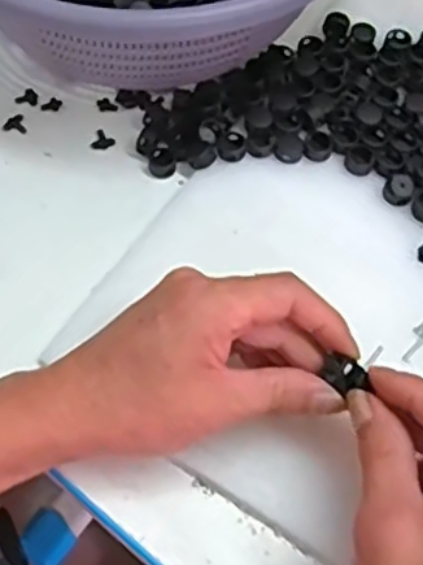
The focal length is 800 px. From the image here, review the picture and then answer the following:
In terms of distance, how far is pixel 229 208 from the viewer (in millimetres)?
466

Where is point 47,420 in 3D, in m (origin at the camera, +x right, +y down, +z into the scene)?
(-0.072, 0.059, 0.355)

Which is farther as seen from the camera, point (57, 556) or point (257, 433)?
point (57, 556)

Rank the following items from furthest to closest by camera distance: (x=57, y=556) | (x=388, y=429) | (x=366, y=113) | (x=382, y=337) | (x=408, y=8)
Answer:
1. (x=57, y=556)
2. (x=408, y=8)
3. (x=366, y=113)
4. (x=382, y=337)
5. (x=388, y=429)

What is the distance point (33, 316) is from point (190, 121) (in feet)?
0.504

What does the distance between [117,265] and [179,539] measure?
5.73 inches

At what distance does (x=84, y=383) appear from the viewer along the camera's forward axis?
14.14 inches

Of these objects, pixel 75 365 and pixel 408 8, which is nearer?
pixel 75 365

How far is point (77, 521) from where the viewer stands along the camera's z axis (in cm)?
99.0

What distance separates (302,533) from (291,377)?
2.96 inches

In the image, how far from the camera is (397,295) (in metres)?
0.446

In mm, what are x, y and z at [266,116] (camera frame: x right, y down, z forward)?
(34, -102, 490)

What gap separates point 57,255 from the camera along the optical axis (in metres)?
0.456

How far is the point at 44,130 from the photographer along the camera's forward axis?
50.0cm

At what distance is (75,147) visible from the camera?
493 mm

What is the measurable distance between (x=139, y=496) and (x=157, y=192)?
0.175m

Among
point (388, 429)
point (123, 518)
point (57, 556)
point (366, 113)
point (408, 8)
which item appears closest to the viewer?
point (388, 429)

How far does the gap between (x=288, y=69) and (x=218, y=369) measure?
0.229m

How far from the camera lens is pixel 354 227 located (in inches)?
18.33

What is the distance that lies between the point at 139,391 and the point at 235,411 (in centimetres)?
4.5

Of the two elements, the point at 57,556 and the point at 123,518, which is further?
the point at 57,556

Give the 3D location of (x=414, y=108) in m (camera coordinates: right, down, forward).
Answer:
(0.125, -0.108, 0.499)

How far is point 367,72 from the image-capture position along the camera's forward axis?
0.507 metres
